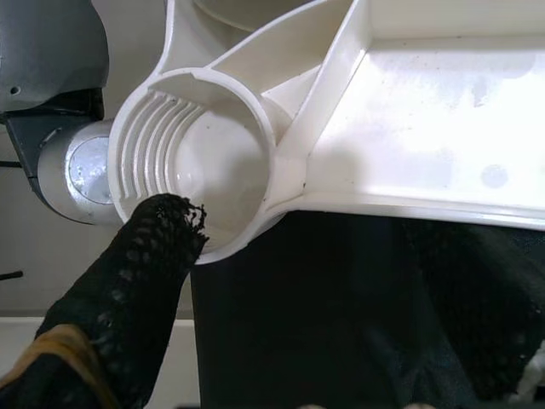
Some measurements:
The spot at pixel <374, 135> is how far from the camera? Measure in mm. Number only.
112

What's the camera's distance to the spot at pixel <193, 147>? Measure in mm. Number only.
130

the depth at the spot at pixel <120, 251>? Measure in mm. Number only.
68

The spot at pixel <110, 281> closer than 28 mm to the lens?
nope

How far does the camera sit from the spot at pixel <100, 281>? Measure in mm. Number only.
62

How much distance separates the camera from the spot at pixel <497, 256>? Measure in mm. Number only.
64

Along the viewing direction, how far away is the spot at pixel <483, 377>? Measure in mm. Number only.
65

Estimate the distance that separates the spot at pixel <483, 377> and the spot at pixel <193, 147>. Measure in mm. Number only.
110

